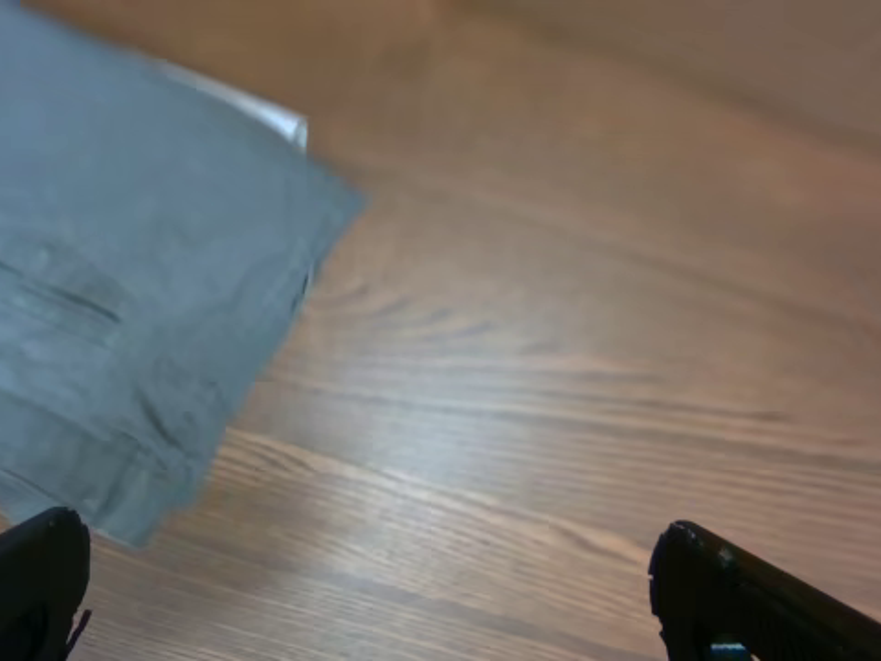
[request] What's the remaining forward stroke to the grey cloth at (65, 232) (inches)? Tell me briefly.
[reply] Around 10.4 inches to go.
[request] How far laterally do the gripper fingers have to travel to be aligned with the grey cloth at (65, 232) (inches)? Tell me briefly.
[reply] About 7.1 inches left, I think.
